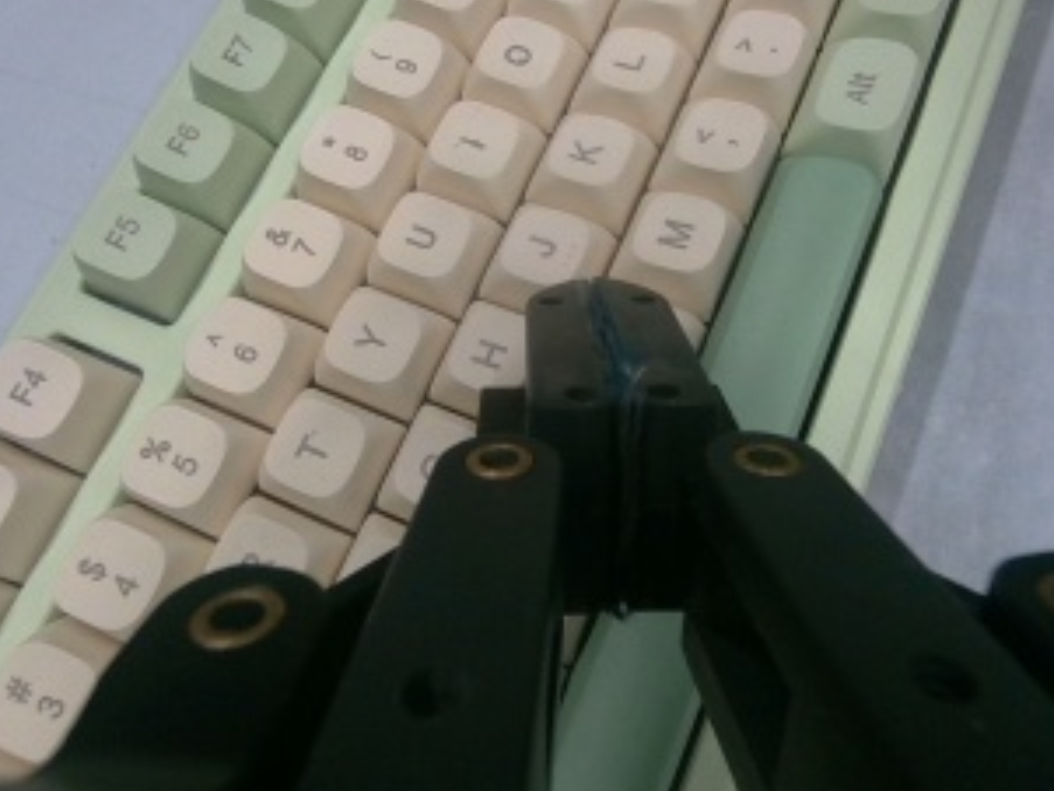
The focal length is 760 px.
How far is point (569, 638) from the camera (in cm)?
10.6
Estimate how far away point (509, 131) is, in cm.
12.7
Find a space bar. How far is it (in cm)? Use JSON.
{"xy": [779, 316], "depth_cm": 11.3}
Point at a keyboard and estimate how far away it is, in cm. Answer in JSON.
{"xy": [428, 141], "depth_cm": 13.0}
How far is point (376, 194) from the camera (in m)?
0.125
